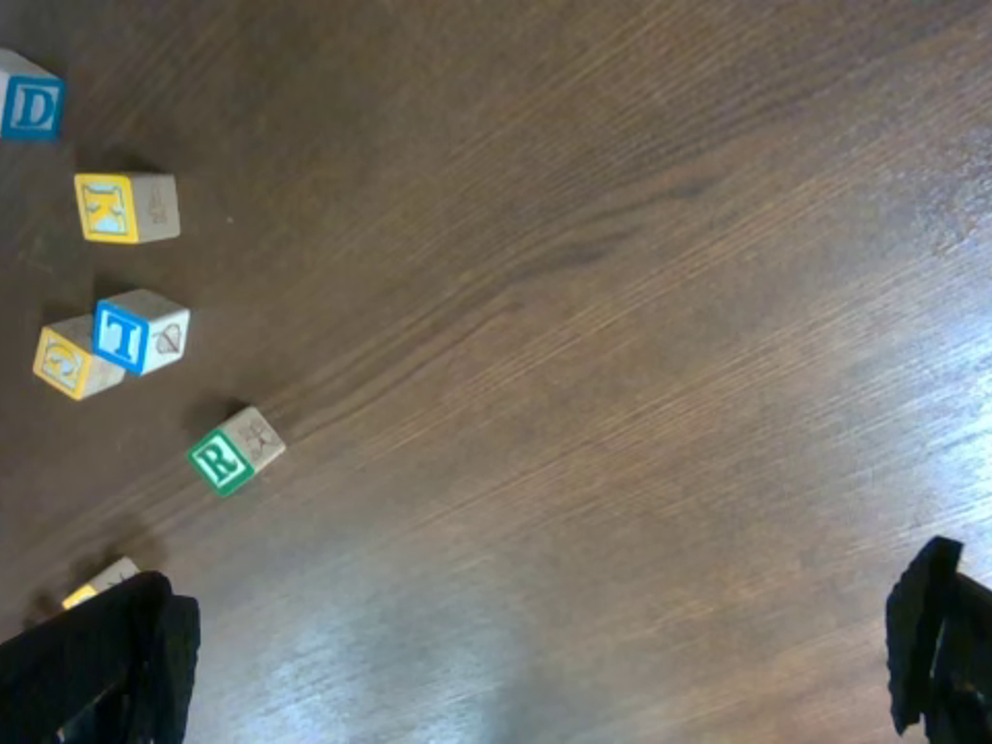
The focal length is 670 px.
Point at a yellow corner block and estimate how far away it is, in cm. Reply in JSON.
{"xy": [104, 189], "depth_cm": 30.5}
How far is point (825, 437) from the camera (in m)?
0.298
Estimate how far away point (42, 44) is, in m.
0.323
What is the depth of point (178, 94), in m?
0.315
